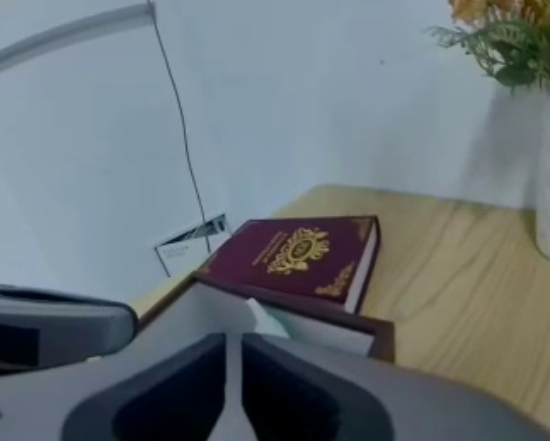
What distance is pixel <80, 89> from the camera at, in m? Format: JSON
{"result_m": 0.603}
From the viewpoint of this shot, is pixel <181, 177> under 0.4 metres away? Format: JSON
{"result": false}
